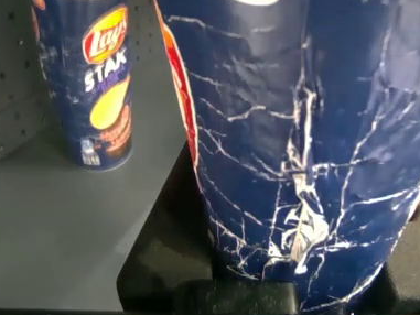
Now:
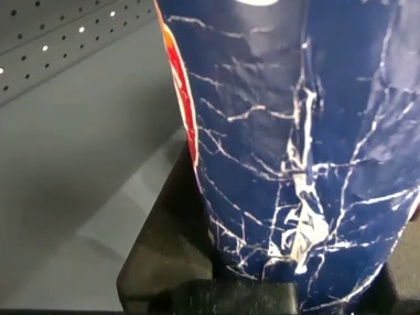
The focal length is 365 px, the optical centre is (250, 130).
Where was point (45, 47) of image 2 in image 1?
hidden
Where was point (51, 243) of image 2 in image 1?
[86, 265]
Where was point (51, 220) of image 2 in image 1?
[85, 243]
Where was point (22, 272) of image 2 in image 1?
[61, 292]
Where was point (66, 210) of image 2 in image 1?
[99, 233]
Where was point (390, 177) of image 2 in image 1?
on the gripper
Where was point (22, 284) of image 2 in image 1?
[61, 304]
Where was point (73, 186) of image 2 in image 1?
[105, 210]
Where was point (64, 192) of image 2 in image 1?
[97, 216]
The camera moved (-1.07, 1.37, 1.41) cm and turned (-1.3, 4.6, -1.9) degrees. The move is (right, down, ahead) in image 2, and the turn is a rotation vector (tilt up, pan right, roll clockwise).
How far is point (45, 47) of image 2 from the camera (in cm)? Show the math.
Same point in image 1: hidden, so can't triangulate
Depth by eye ≈ 36.6 cm
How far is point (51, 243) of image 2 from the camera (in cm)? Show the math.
Same point in image 1: (86, 265)
Lens distortion: small
Corrected for the turn = (86, 265) rotated by (1.3, -4.6, 1.9) degrees = (46, 255)
Disparity in y = 255 - 243 = 12 px
Pixels from centre = 255 - 130 = 125 px
Depth = (focal length · move down - pixels from centre · move ahead) / disparity = (365 · 1.37 - 125 · 1.41) / 12 = (500.05 - 176.25) / 12 = 323.8 / 12 = 27.0 cm
